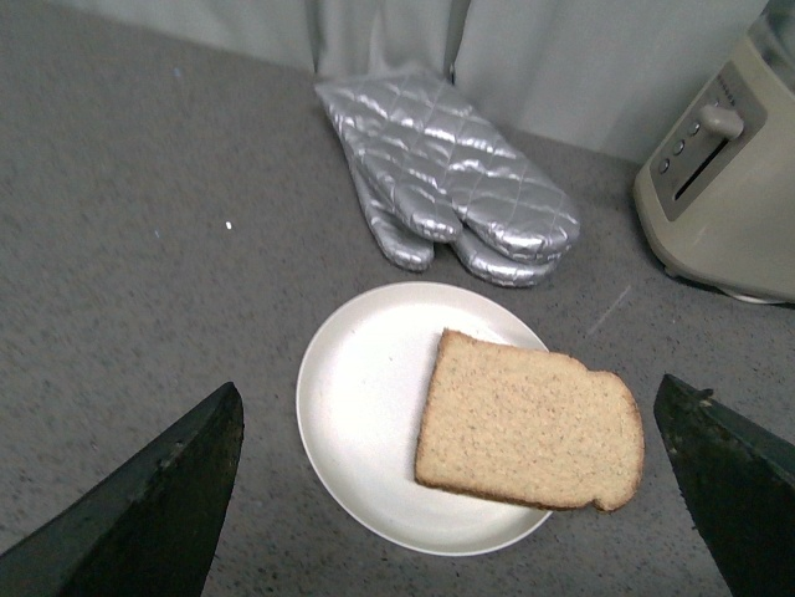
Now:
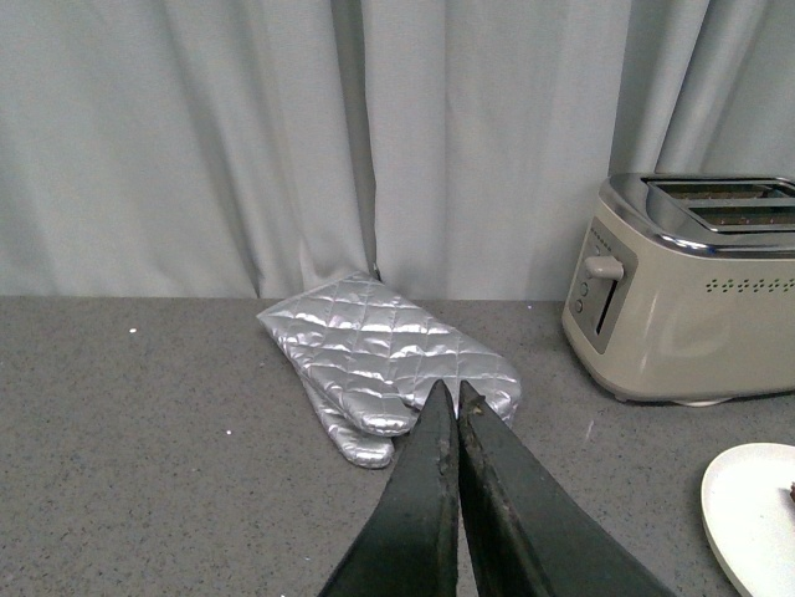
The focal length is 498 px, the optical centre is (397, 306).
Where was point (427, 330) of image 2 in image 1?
[494, 150]
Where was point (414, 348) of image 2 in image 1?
[476, 164]
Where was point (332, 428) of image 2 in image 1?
[374, 221]
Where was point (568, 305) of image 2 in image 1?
[649, 165]
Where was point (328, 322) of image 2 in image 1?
[390, 114]
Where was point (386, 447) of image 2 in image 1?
[428, 252]
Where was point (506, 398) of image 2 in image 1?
[563, 236]
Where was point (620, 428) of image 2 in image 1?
[660, 300]
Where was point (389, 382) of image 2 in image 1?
[443, 191]
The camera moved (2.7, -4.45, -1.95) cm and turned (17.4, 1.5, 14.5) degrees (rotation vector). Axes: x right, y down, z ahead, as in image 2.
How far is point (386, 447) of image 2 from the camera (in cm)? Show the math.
In image 1: (428, 252)
Lens distortion: small
With the camera's turn undone = (428, 252) rotated by (-17.4, -1.5, -14.5) degrees = (420, 399)
Shift in y = 399 − 447 = -48 px
Pixels from centre = 399 − 306 = 93 px
Depth = (focal length × move down − pixels from centre × move ahead) / shift = (498 × (-4.45) − 93 × (-1.95)) / (-48) = (-2216.1 − (-181.35)) / (-48) = -2034.75 / (-48) = 42.4 cm
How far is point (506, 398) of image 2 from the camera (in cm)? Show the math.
In image 1: (563, 236)
Lens distortion: small
With the camera's turn undone = (563, 236) rotated by (-17.4, -1.5, -14.5) degrees = (544, 349)
Shift in y = 349 − 398 = -49 px
Pixels from centre = 349 − 306 = 43 px
Depth = (focal length × move down − pixels from centre × move ahead) / shift = (498 × (-4.45) − 43 × (-1.95)) / (-49) = (-2216.1 − (-83.85)) / (-49) = -2132.25 / (-49) = 43.5 cm
